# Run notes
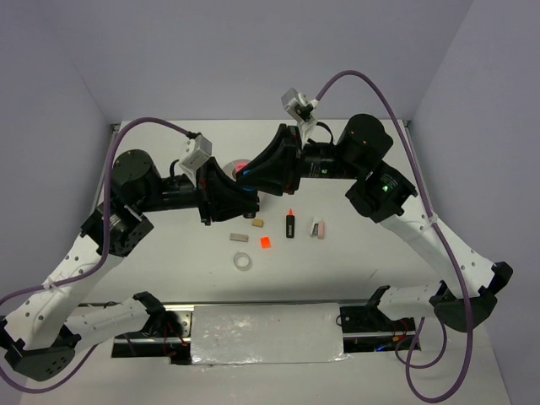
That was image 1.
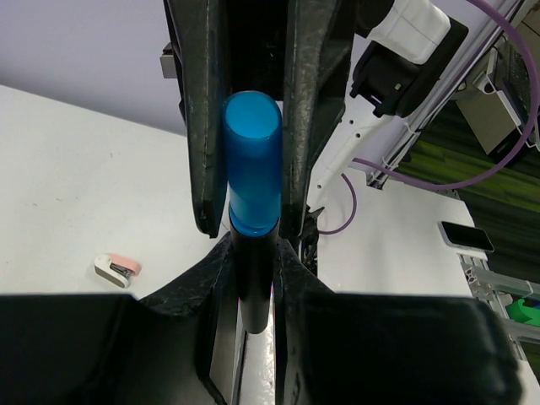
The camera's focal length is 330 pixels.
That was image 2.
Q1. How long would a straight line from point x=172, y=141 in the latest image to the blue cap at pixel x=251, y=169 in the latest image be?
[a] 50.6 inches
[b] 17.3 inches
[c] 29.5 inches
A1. [c] 29.5 inches

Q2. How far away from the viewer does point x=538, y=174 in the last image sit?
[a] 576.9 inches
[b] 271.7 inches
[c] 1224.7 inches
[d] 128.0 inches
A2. [d] 128.0 inches

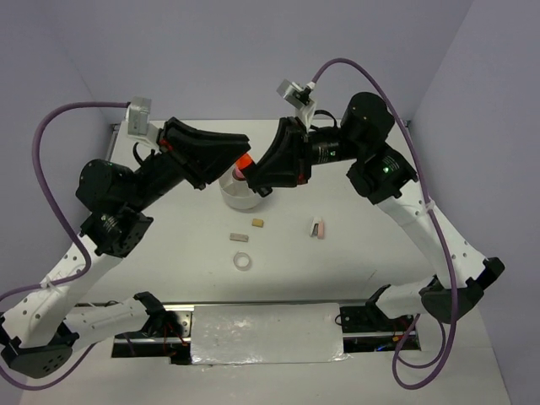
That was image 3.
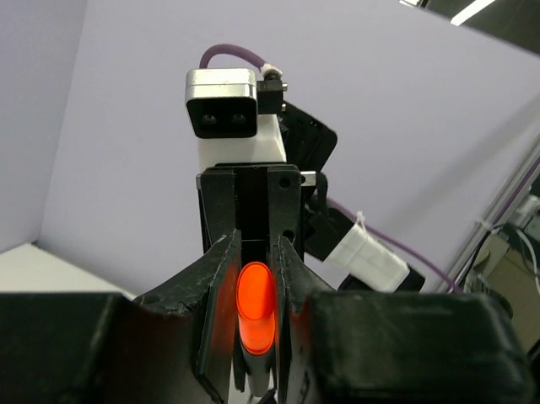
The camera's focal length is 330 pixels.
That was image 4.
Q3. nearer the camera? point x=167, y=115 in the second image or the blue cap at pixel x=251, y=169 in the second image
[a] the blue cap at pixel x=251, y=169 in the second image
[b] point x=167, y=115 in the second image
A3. [a] the blue cap at pixel x=251, y=169 in the second image

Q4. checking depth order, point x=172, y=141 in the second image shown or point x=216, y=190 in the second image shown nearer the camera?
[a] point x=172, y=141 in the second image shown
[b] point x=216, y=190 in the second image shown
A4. [b] point x=216, y=190 in the second image shown

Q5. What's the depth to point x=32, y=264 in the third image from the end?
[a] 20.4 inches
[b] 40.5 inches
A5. [a] 20.4 inches

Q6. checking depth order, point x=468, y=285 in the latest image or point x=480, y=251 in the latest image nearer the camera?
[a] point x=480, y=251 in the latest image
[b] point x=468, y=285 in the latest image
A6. [a] point x=480, y=251 in the latest image

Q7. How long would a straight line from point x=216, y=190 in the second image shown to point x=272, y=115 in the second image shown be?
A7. 0.9 inches

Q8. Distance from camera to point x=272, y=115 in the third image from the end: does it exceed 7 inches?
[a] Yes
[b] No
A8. [b] No

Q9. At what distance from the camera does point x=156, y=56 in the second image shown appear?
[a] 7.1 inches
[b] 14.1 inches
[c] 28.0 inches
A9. [c] 28.0 inches

